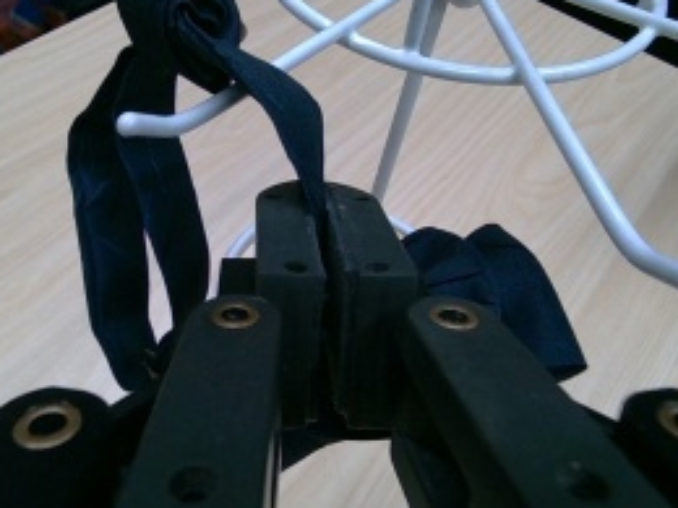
i need the depth for the spot at pixel x=285, y=165
Measure in cm. Tell me briefly.
Estimated at 36.5 centimetres.
Tell me the distance from the viewpoint to the spot at pixel x=488, y=115. Measure in cm. Answer in a sentence.
It's 42.6 centimetres away.
How far is the spot at pixel x=491, y=165 to the spot at pixel x=225, y=376? Measure in cm. Tell me briefly.
Looks like 35.9 centimetres.
What depth would a depth sensor at the camera report for the spot at pixel x=254, y=1? Measure in cm. Tell me briefly.
Estimated at 46.5 centimetres.
how far is it the spot at pixel x=285, y=165 to the spot at pixel x=243, y=451
Measure in cm. Tell me briefly.
~32.1 centimetres
how far between the spot at pixel x=254, y=1 and the spot at pixel x=488, y=115
Measure in cm. Answer in a sentence.
I get 21.6 centimetres.
Tell me how far into the scene the spot at pixel x=225, y=376 sits, measured from the camera. Measure in cm. Tell me briefly.
Estimated at 6.5 centimetres.
